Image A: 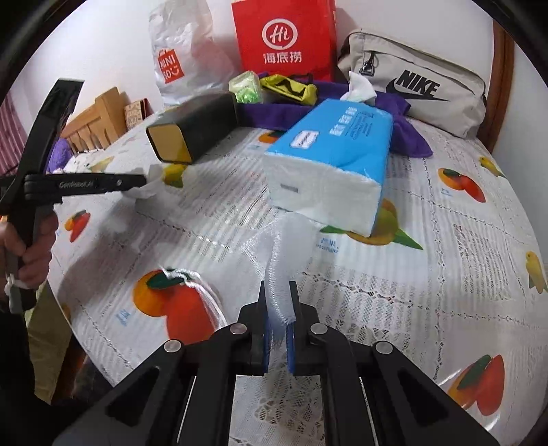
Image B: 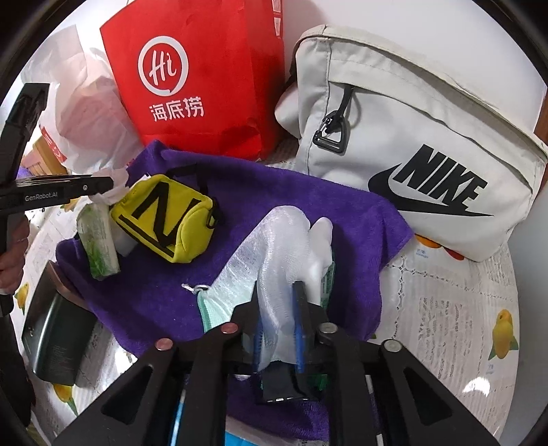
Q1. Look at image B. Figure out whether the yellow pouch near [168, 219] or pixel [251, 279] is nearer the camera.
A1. pixel [251, 279]

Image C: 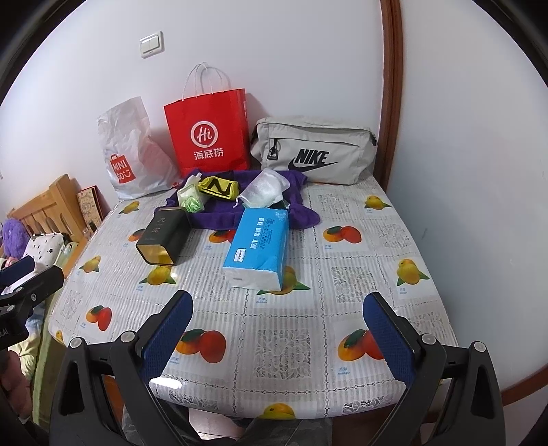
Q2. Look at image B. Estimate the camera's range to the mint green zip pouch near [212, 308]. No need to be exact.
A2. 15 centimetres

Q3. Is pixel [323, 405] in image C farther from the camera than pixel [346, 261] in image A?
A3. yes

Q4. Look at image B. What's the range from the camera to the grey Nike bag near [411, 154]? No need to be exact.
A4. 14 centimetres

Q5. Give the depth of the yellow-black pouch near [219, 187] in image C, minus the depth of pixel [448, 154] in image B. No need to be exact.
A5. 42 centimetres

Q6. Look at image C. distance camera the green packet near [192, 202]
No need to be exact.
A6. 48 centimetres

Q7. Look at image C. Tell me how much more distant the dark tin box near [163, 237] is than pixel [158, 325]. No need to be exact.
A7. 29 centimetres

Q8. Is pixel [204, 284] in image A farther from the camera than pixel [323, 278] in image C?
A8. no

